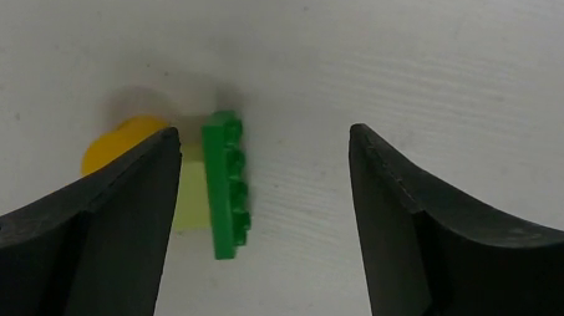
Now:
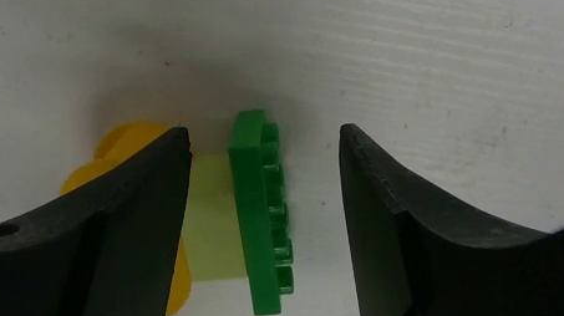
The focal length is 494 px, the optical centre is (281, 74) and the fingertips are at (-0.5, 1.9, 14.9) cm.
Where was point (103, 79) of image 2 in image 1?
[119, 84]
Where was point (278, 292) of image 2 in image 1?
[233, 245]
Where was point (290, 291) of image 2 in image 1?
[243, 244]
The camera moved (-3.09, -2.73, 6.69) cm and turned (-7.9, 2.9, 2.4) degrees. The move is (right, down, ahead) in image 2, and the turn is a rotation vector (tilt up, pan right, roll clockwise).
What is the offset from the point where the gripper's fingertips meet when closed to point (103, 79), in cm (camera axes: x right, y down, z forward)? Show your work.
Match in image 1: (119, 84)
Lens distortion: small
Corrected for the turn = (119, 84) rotated by (7.9, -2.9, -2.4) degrees = (89, 23)
Parallax in y = 23 - 79 = -56 px
Pixels from centre = 23 - 74 = -51 px
Depth = (focal length · move down - pixels from centre · move ahead) / parallax = (494 · (-2.73) - (-51) · 6.69) / (-56) = (-1348.62 - (-341.19)) / (-56) = -1007.43 / (-56) = 18.0 cm
Right of the camera = (x - centre x) · depth / focal length = (103 - 281) · 18.0 / 494 = -6.5 cm
Down from the camera = (y - centre y) · depth / focal length = (79 - 74) · 18.0 / 494 = 0.2 cm
Offset = (right, down, depth) - fingertips = (-6.5, 0.2, 18.0) - (-0.5, 1.9, 14.9) = (-6.0, -1.7, 3.1) cm
Would the fingertips close on that exact spot? no
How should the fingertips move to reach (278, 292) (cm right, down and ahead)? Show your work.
Match in image 1: (233, 245)
Lens distortion: small
Corrected for the turn = (233, 245) rotated by (7.9, -2.9, -2.4) degrees = (215, 175)
Parallax in y = 175 - 292 = -117 px
Pixels from centre = 175 - 74 = 101 px
Depth = (focal length · move down - pixels from centre · move ahead) / parallax = (494 · (-2.73) - 101 · 6.69) / (-117) = (-1348.62 - 675.69) / (-117) = -2024.31 / (-117) = 17.3 cm
Right of the camera = (x - centre x) · depth / focal length = (278 - 281) · 17.3 / 494 = -0.1 cm
Down from the camera = (y - centre y) · depth / focal length = (292 - 74) · 17.3 / 494 = 7.6 cm
Offset = (right, down, depth) - fingertips = (-0.1, 7.6, 17.3) - (-0.5, 1.9, 14.9) = (0.4, 5.7, 2.4) cm
Would the fingertips close on that exact spot? no
